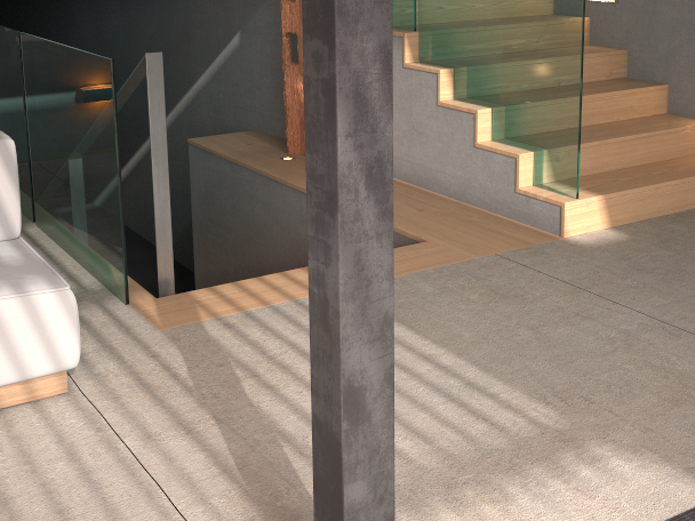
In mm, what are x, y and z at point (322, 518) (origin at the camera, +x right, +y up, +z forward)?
(-51, -525, 2151)

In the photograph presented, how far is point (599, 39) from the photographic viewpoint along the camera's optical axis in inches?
245

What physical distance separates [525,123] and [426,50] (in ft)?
2.86

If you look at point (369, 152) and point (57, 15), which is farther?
point (57, 15)

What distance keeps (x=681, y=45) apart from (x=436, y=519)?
399 cm

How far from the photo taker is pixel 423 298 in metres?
4.06

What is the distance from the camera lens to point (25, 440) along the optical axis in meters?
3.01

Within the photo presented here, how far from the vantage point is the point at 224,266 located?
6.91m

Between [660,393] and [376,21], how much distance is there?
6.30ft

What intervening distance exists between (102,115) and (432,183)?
87.7 inches

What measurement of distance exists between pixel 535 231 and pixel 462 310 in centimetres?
111

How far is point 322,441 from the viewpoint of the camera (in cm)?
209

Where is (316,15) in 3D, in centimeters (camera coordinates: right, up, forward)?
(-6, 45, 181)

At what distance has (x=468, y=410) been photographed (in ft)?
10.4

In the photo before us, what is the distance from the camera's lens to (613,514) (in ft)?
8.62

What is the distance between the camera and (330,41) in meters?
1.78

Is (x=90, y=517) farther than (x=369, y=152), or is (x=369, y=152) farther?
(x=90, y=517)

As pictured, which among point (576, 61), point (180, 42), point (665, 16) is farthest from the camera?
point (180, 42)

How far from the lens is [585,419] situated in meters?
3.10

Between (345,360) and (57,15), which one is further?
(57,15)

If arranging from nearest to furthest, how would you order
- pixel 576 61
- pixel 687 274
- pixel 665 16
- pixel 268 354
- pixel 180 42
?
pixel 268 354 → pixel 687 274 → pixel 576 61 → pixel 665 16 → pixel 180 42

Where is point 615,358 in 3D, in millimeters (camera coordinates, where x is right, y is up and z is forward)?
(909, -326, 3510)

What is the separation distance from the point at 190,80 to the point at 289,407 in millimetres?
5547
